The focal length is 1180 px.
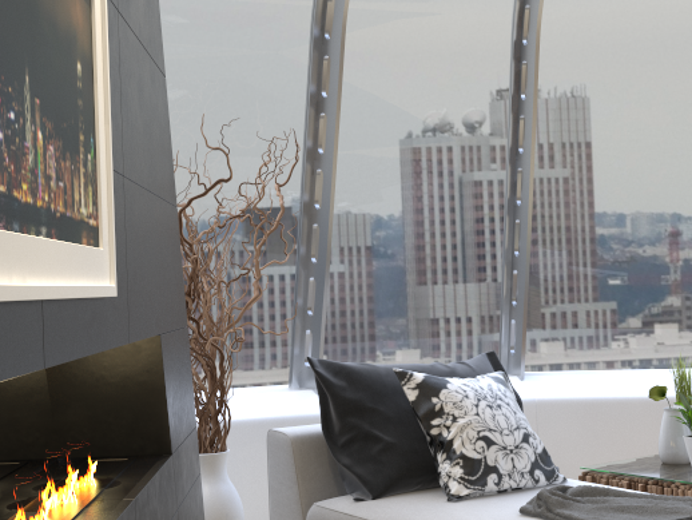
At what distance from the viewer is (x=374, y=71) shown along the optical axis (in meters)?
6.34

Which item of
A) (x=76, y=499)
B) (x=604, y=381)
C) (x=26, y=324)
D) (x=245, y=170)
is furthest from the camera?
(x=604, y=381)

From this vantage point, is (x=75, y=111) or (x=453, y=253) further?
(x=453, y=253)

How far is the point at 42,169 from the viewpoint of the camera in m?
2.10

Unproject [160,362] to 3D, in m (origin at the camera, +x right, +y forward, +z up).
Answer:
(-0.58, 3.71, -0.32)

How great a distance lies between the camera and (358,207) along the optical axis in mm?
6509

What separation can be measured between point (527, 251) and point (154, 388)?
131 inches

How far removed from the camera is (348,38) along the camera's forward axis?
6236 mm

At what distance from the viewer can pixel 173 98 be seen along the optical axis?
19.6 ft

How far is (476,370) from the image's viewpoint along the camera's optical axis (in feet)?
17.1

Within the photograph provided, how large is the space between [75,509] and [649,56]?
15.1 ft

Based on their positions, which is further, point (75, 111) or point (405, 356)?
point (405, 356)

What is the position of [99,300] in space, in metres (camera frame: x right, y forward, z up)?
(-0.56, 2.65, -0.09)

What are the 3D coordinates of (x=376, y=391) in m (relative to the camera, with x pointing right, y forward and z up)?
(0.12, 4.88, -0.54)

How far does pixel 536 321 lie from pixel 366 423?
2444mm

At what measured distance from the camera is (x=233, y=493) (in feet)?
17.2

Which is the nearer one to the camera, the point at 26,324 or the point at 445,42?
the point at 26,324

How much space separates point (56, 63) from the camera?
88.7 inches

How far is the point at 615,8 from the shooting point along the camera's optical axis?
646cm

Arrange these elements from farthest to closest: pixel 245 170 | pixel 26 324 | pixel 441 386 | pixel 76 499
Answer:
pixel 245 170, pixel 441 386, pixel 76 499, pixel 26 324

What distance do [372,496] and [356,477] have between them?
0.11 m

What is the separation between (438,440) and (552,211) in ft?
8.16

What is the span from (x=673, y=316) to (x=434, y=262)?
140cm
